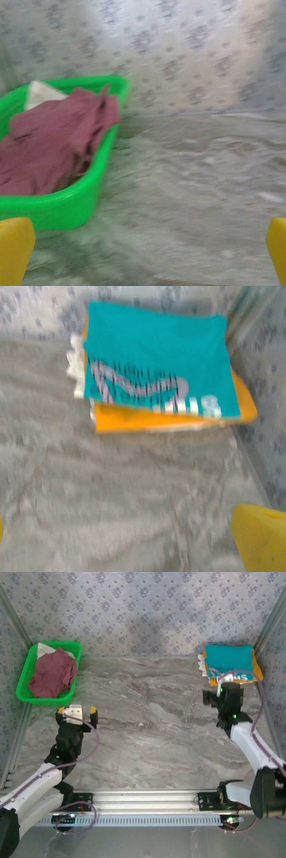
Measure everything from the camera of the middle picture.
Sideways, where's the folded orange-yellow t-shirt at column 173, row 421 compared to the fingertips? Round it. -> right by 8cm
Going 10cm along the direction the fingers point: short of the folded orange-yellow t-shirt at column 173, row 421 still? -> yes
